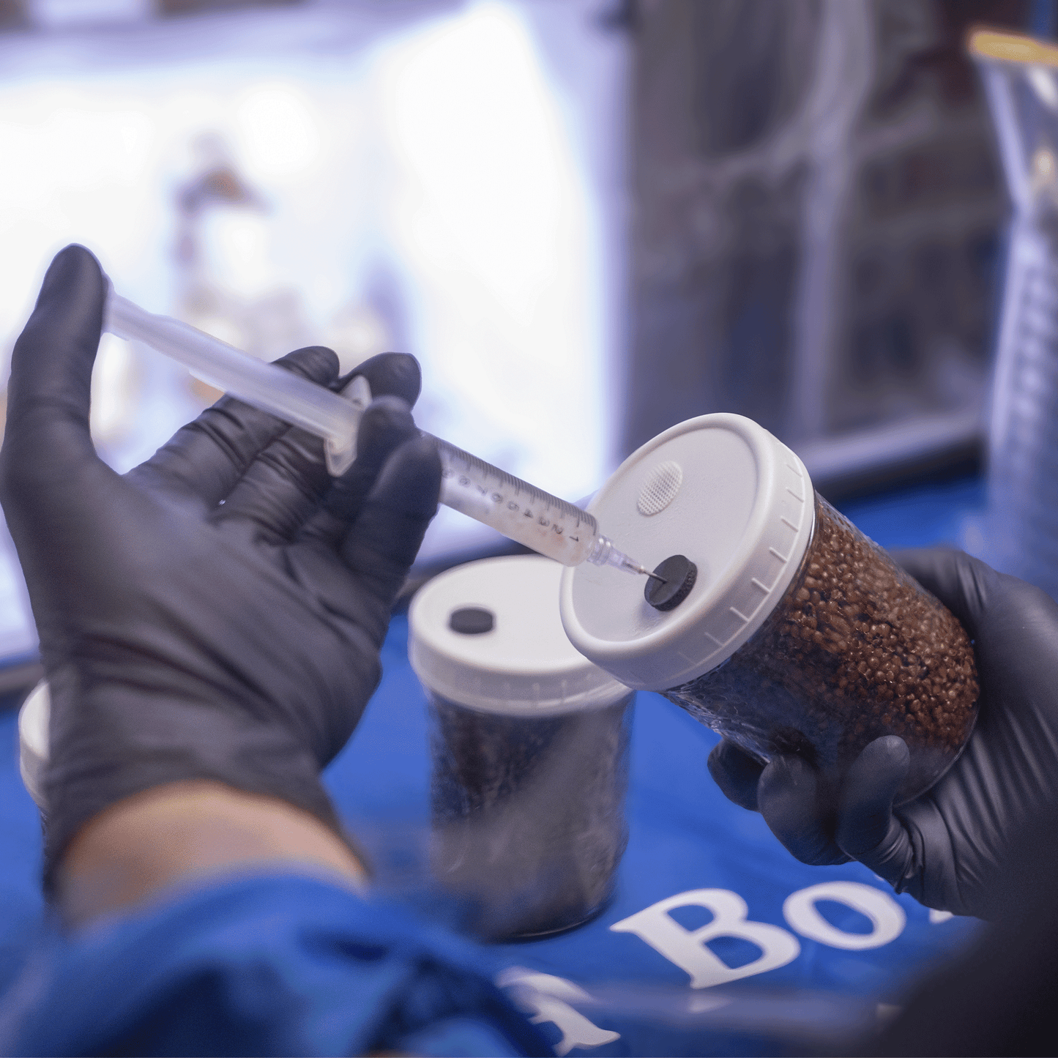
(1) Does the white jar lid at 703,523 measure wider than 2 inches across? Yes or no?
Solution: Yes.
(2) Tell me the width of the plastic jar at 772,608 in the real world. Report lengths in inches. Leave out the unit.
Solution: 2.9
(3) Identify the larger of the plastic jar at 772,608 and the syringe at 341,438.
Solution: syringe
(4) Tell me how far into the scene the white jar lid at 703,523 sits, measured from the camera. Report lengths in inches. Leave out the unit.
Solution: 17.7
